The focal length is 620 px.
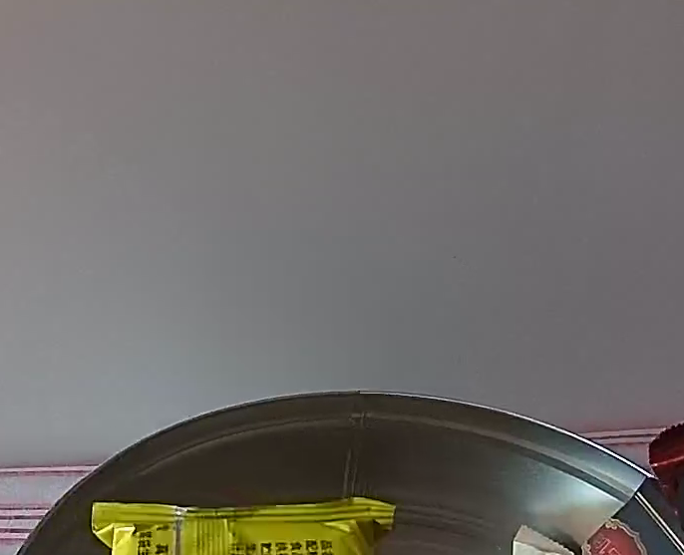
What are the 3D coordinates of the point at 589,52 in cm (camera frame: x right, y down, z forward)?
(14.1, -13.4, 31.4)

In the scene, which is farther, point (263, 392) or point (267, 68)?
point (263, 392)

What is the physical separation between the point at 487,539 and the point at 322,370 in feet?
0.408

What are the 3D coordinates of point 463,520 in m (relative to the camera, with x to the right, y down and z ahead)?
(0.062, 0.115, 0.280)

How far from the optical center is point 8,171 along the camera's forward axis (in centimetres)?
25.0

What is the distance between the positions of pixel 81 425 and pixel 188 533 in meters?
0.223

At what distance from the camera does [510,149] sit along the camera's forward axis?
320mm

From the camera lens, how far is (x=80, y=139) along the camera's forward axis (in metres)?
0.257

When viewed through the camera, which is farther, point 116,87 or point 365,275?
point 365,275

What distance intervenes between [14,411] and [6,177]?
0.124 m

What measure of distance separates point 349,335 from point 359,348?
1.0 centimetres

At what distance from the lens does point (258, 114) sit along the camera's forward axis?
278 mm

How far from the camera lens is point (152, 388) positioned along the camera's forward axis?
0.995 ft

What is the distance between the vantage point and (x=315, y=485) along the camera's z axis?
26.4cm

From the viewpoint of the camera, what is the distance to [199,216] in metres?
0.285

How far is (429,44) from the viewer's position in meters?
0.289

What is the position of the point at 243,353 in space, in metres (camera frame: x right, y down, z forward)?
(-0.050, 0.039, 0.313)

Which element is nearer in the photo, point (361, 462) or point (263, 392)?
point (361, 462)

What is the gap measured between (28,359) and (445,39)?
0.862 ft

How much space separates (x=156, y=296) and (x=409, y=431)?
137 mm

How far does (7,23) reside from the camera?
0.230 metres
